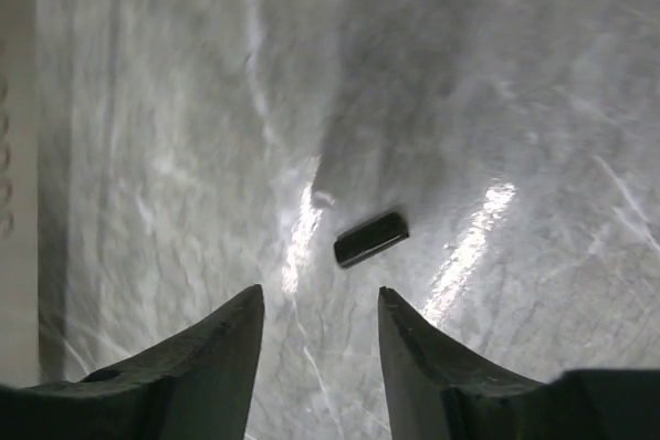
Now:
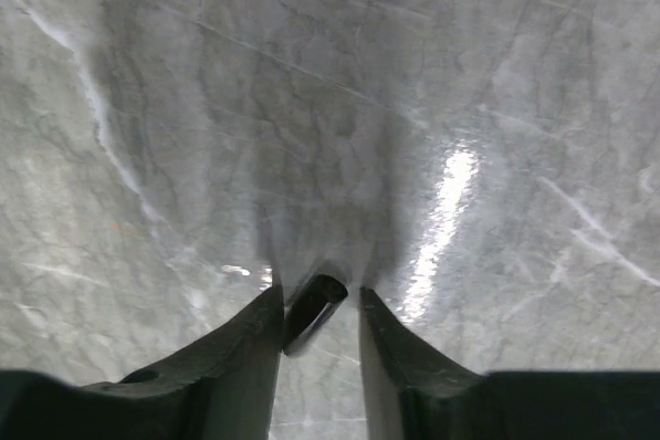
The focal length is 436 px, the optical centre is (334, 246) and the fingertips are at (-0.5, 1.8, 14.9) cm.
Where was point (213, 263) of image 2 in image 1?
[308, 188]
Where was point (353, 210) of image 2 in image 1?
[435, 160]
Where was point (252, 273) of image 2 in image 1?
[337, 203]
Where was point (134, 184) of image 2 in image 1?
[263, 107]
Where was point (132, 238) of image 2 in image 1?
[247, 154]
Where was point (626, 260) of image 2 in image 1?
[656, 243]
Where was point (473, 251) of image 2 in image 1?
[527, 213]
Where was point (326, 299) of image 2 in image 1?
[396, 232]
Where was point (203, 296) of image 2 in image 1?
[291, 217]
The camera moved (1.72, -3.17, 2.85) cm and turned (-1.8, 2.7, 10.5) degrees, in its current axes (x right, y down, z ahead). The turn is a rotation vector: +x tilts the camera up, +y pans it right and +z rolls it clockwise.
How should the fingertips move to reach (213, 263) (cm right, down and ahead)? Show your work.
Match in image 1: (308, 188)
Lens distortion: small
Without the rotation = (308, 188) rotated by (1.8, -2.7, -10.5) degrees = (276, 181)
Shift in y = 181 - 263 = -82 px
Pixels from centre = 181 - 246 = -65 px
Depth = (focal length × move down - pixels from centre × move ahead) / shift = (436 × (-3.17) - (-65) × 2.85) / (-82) = (-1382.12 - (-185.25)) / (-82) = -1196.87 / (-82) = 14.6 cm
Right of the camera = (x - centre x) × depth / focal length = (213 - 334) × 14.6 / 436 = -4.1 cm
Down from the camera = (y - centre y) × depth / focal length = (263 - 246) × 14.6 / 436 = 0.6 cm
From the fingertips = (right, down, depth) - fingertips = (-4.1, 0.6, 14.6) - (-0.5, 1.8, 14.9) = (-3.6, -1.2, -0.3) cm
Between the fingers? maybe
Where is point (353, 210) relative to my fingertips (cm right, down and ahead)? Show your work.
Match in image 1: (435, 160)
Lens distortion: small
Without the rotation = (435, 160) rotated by (1.8, -2.7, -10.5) degrees = (396, 131)
Shift in y = 131 - 210 = -79 px
Pixels from centre = 131 - 246 = -115 px
Depth = (focal length × move down - pixels from centre × move ahead) / shift = (436 × (-3.17) - (-115) × 2.85) / (-79) = (-1382.12 - (-327.75)) / (-79) = -1054.37 / (-79) = 13.3 cm
Right of the camera = (x - centre x) × depth / focal length = (353 - 334) × 13.3 / 436 = 0.6 cm
Down from the camera = (y - centre y) × depth / focal length = (210 - 246) × 13.3 / 436 = -1.1 cm
From the fingertips = (right, down, depth) - fingertips = (0.6, -1.1, 13.3) - (-0.5, 1.8, 14.9) = (1.1, -2.9, -1.6) cm
Between the fingers? no
